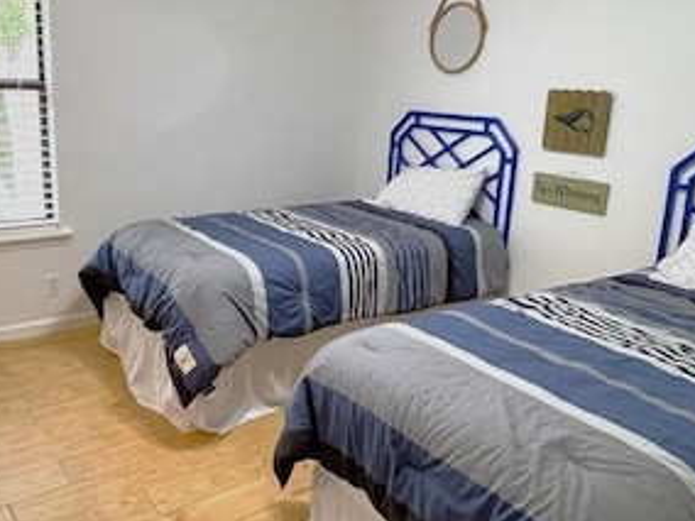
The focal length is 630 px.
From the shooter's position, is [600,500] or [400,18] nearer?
[600,500]

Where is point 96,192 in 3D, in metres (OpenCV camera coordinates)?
(-1.39, -0.38, 3.31)

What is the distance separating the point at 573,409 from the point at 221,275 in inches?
55.9

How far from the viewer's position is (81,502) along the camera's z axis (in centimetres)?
209

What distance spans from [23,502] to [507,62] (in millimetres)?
3034

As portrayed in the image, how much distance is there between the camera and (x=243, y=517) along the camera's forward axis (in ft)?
6.86

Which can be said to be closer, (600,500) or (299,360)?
(600,500)

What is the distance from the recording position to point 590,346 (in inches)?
76.3

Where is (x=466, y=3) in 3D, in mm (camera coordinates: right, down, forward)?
(647, -1459, 3551)

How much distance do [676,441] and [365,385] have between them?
0.71 meters

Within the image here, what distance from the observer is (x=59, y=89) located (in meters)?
3.05

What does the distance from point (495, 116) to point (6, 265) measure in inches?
108

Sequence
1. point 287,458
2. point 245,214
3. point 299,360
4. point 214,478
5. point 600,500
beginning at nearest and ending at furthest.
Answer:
point 600,500 < point 287,458 < point 214,478 < point 299,360 < point 245,214

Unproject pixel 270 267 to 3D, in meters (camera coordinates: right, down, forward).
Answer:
(-0.34, 0.02, 2.60)

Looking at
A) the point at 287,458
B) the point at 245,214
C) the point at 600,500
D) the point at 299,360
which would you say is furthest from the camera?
the point at 245,214

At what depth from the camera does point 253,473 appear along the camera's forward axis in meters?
2.31

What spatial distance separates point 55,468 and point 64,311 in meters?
1.32

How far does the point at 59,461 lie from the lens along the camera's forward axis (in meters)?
2.29

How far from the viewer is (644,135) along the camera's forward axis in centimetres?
297

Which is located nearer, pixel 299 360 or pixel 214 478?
pixel 214 478

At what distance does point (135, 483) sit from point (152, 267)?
2.91ft

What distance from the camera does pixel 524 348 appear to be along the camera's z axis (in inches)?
74.0

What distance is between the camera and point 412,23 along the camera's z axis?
3.88 meters
